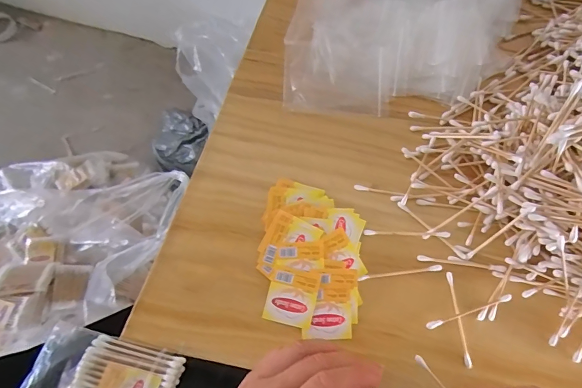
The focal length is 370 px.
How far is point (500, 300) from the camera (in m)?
0.29
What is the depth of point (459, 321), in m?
0.29
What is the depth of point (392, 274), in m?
0.30
